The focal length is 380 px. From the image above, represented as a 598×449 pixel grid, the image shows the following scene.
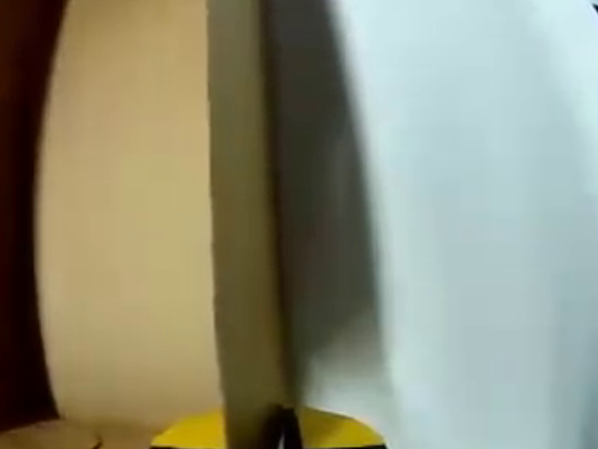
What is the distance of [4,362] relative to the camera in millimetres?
151

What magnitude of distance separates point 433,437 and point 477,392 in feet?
0.086

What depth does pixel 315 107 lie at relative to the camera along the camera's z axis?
159 mm

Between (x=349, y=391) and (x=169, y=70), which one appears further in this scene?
(x=169, y=70)

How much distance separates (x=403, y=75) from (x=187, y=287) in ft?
0.437

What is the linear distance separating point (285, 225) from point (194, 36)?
0.108m

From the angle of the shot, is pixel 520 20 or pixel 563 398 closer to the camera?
pixel 563 398

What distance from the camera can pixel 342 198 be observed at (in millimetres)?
152

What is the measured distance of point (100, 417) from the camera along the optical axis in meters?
0.154

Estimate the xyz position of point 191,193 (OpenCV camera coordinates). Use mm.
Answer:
(-47, -14, 159)

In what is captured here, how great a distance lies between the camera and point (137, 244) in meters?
0.160

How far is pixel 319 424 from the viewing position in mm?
91

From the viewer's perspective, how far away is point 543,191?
0.140 meters

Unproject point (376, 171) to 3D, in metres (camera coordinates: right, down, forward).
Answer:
(0.032, -0.022, 0.152)

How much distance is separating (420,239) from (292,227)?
5.2 cm

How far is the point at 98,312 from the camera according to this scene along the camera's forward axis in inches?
6.28

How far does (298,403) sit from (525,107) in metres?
0.165

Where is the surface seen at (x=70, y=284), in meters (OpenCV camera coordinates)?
(-0.115, 0.029, 0.164)

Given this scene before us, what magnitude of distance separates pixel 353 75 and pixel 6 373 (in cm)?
23.8

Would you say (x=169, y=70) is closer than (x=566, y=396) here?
No

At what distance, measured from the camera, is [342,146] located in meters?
0.155
